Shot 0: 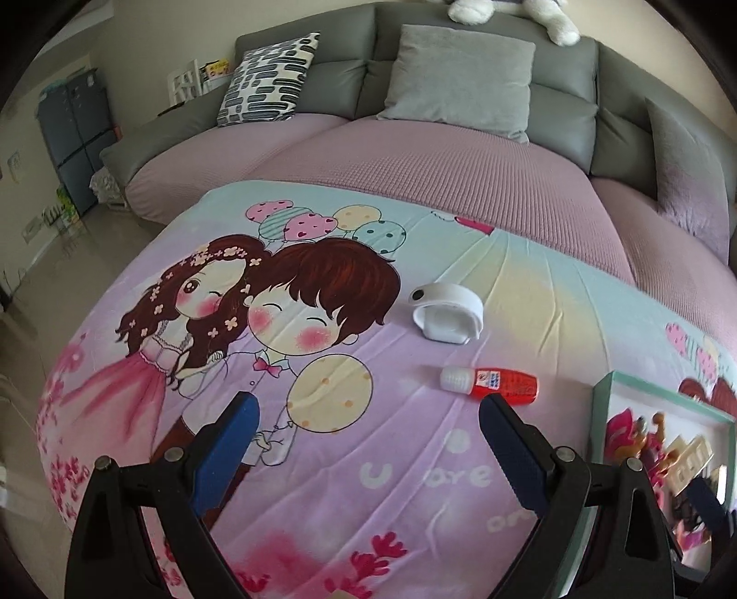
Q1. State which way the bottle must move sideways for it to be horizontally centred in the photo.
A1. Left

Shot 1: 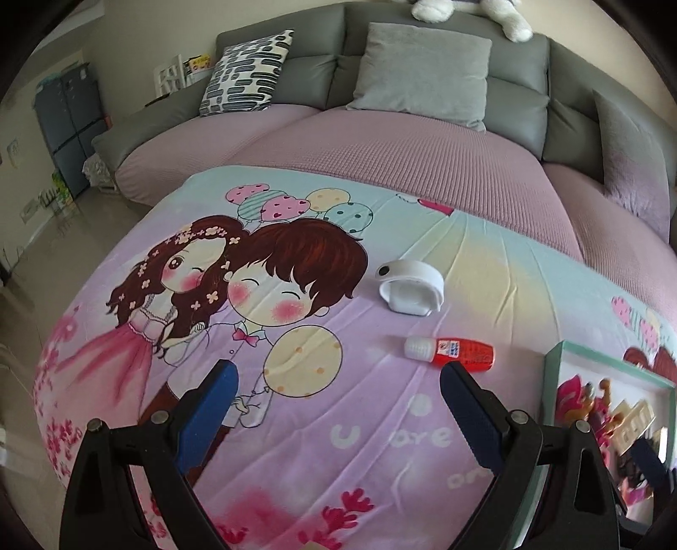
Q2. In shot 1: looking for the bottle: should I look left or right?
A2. Right

